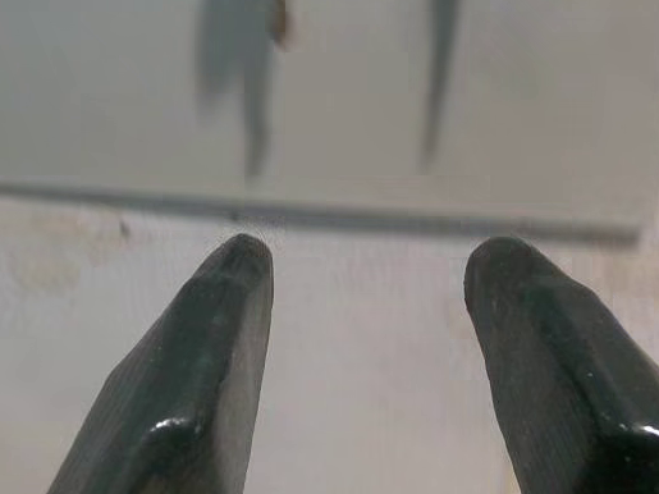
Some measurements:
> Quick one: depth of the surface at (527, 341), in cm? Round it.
7
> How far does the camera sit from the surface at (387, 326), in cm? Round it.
21
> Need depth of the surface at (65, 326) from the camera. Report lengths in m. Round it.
0.25
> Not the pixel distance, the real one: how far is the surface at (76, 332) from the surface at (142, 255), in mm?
62
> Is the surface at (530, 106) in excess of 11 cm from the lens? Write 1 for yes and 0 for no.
1
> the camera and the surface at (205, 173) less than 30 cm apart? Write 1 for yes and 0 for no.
1
